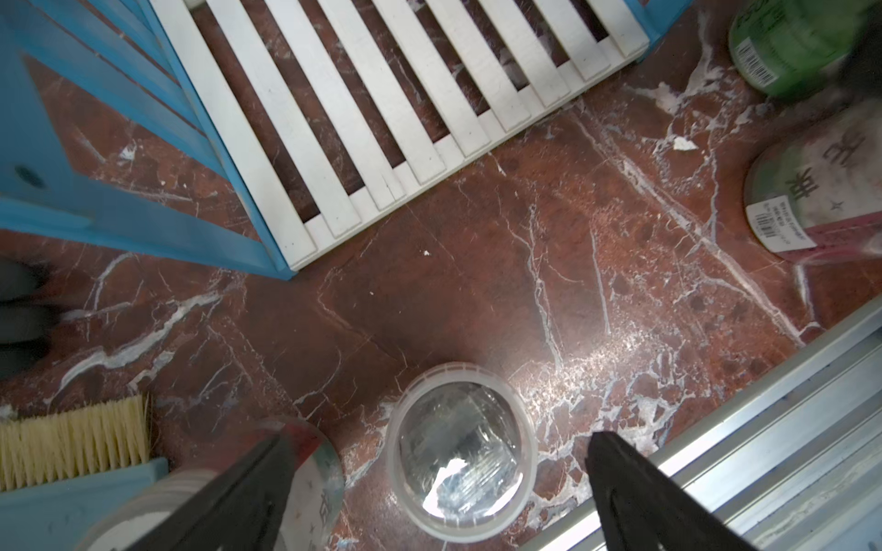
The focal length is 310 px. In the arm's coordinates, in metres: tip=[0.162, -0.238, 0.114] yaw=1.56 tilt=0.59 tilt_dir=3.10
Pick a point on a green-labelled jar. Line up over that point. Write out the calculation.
Green-labelled jar: pixel (791, 39)
Where the gripper would land: (437, 406)
Gap right in the image ~ 0.220 m
Gap up in the image ~ 0.195 m
Image right, in the arm's axes = (cos(yaw), sin(yaw)) = (cos(1.56), sin(1.56)) = (0.011, 1.000)
Image up, in the arm's axes = (-sin(yaw), cos(yaw)) = (-1.000, 0.011)
Move = gap right * image right + gap up * image up = 0.220 * (0.011, 1.000) + 0.195 * (-1.000, 0.011) = (-0.193, 0.222) m
New position = tip + move = (0.162, -0.238) + (-0.193, 0.222) = (-0.031, -0.016) m
Length of the move = sqrt((-0.193)**2 + 0.222**2) = 0.294 m
Lined up already (within 0.02 m)? 0.294 >= 0.02, so no
